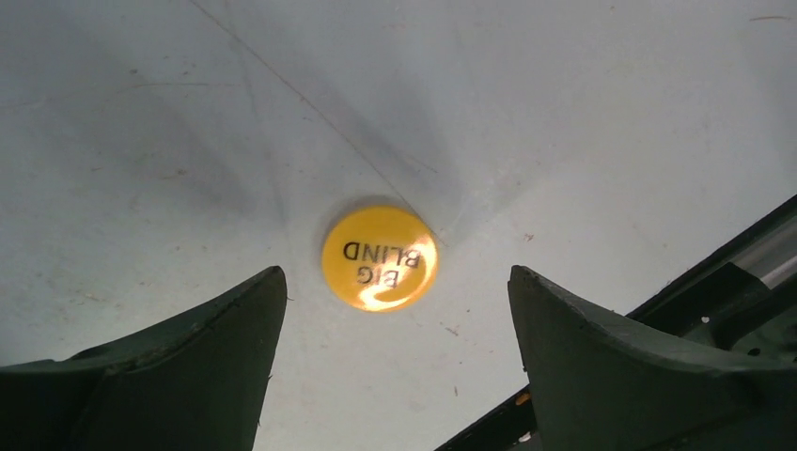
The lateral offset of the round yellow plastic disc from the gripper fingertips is 7 mm left.
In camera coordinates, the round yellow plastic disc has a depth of 170 mm.
